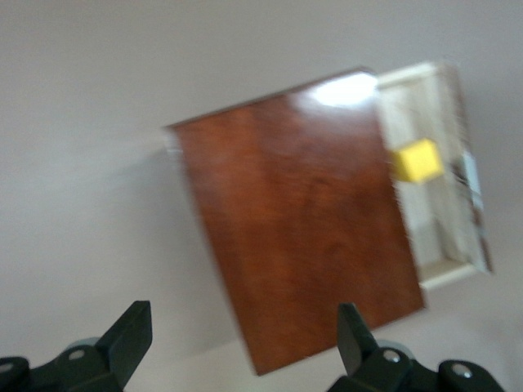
[request] In this picture, the box at (294, 220) is left of the gripper or right?
[reply] Right, I think.
[request] If the hand keeps moving straight where it points, how far until the fingertips are level with the box at (294, 220) in inches?
[reply] That'd be 9.3 inches.
